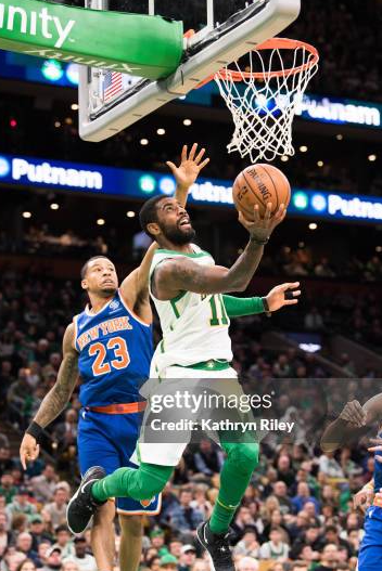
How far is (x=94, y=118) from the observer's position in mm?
7517

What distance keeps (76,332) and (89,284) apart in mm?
333

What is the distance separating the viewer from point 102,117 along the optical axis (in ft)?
24.2

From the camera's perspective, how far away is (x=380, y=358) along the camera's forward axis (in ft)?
86.9

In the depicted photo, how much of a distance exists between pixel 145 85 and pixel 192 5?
1.86 ft

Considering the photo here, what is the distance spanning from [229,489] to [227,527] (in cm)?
34

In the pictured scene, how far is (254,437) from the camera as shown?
694cm

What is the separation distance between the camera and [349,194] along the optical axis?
2467cm

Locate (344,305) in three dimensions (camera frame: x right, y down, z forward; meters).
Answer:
(3.74, 0.48, 28.68)

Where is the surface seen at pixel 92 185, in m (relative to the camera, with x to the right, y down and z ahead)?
(-1.87, -1.90, 22.40)

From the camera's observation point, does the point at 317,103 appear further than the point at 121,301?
Yes

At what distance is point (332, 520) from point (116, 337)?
750 centimetres

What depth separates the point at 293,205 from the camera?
24026mm

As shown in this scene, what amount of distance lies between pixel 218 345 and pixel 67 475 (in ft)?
31.9

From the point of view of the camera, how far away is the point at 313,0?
29.0 meters

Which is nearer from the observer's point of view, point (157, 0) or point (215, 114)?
point (157, 0)

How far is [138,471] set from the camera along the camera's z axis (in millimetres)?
6795

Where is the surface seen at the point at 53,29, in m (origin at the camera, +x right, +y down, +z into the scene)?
(-0.76, -1.41, 6.51)

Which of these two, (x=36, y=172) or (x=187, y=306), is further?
(x=36, y=172)

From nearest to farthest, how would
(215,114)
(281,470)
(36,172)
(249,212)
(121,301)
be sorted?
(249,212)
(121,301)
(281,470)
(36,172)
(215,114)

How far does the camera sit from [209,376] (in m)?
6.90

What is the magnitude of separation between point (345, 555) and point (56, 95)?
1420cm

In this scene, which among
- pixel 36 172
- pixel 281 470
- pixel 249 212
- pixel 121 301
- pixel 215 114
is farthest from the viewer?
pixel 215 114
